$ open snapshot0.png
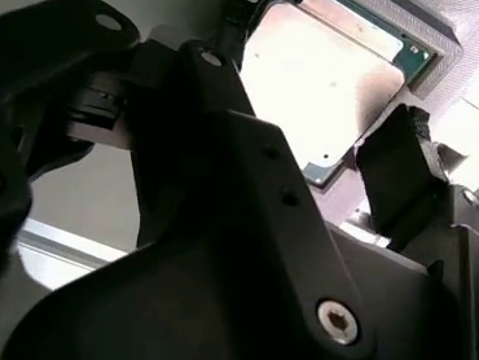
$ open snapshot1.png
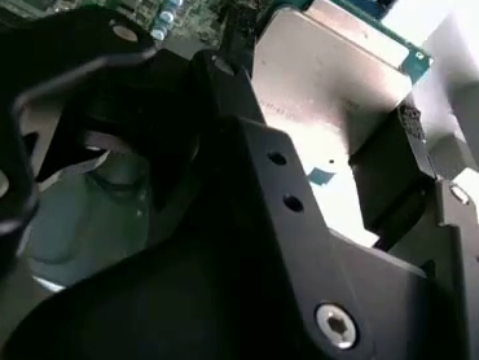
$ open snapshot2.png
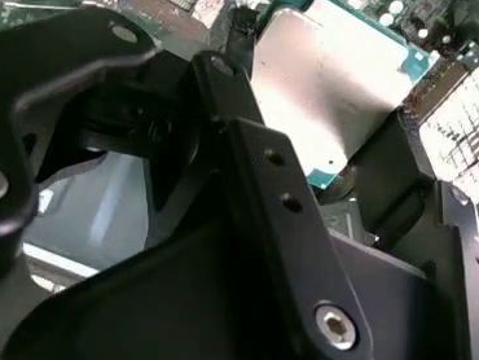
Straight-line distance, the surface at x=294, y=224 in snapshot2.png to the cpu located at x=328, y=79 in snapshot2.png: 7.7 cm.
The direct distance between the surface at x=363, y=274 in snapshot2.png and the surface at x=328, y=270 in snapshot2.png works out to 1.8 cm.
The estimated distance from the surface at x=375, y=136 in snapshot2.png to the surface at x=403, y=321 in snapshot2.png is 8.3 cm.
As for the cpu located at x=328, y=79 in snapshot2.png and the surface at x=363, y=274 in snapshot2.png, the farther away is the cpu located at x=328, y=79 in snapshot2.png.
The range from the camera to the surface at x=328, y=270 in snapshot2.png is 7.5 cm.
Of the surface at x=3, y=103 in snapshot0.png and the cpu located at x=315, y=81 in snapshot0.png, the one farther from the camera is the cpu located at x=315, y=81 in snapshot0.png.
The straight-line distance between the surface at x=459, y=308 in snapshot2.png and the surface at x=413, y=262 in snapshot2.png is 2.7 cm.
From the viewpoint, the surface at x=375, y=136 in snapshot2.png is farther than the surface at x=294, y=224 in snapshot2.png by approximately 7.8 cm.
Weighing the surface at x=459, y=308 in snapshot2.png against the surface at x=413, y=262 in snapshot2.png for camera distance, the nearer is the surface at x=459, y=308 in snapshot2.png.
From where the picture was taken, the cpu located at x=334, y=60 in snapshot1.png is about 14.2 cm away.
